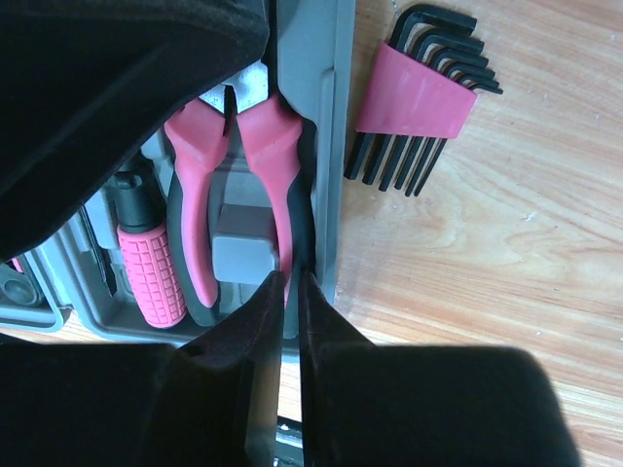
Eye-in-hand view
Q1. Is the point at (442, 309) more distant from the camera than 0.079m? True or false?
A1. true

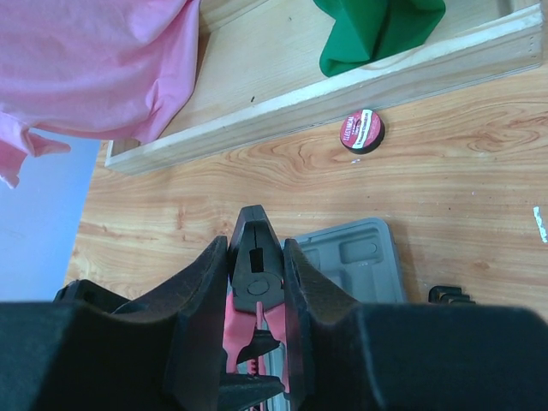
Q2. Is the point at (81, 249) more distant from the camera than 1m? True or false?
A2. false

